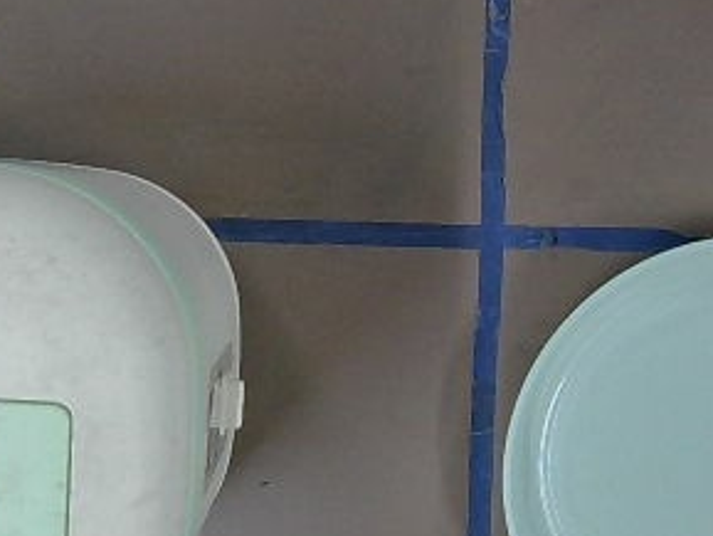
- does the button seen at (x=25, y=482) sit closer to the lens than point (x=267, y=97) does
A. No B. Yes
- B.
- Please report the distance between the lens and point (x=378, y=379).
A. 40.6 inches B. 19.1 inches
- B.
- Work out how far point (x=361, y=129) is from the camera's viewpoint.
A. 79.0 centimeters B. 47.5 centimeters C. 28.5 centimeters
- B.
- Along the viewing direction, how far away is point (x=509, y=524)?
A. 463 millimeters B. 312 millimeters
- A.
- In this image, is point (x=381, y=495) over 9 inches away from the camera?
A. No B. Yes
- B.
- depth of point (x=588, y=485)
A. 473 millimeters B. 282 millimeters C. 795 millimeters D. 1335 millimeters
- A.
